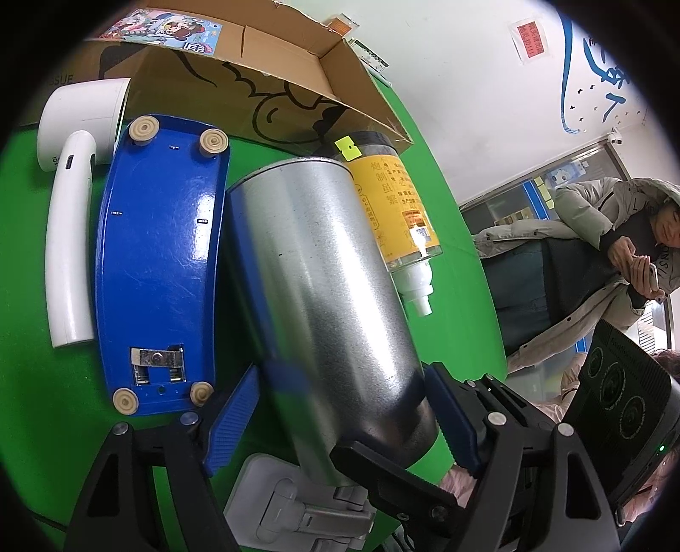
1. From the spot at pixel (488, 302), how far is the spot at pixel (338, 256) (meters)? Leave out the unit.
0.547
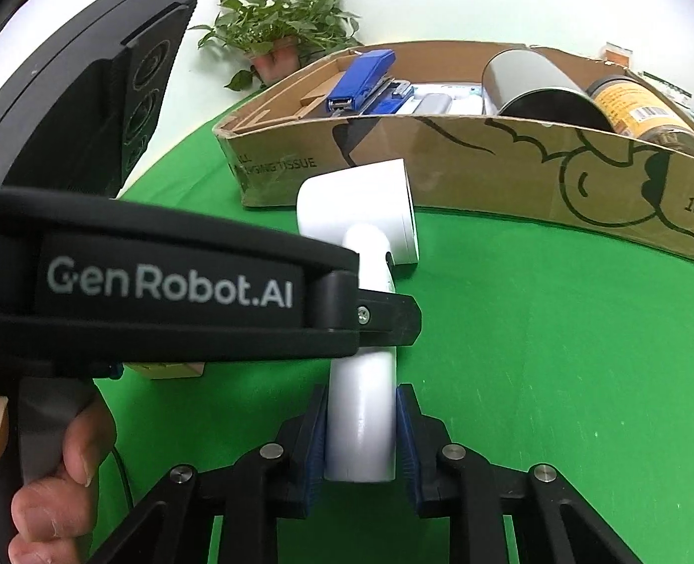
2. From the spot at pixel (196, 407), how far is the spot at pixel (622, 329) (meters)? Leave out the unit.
0.244
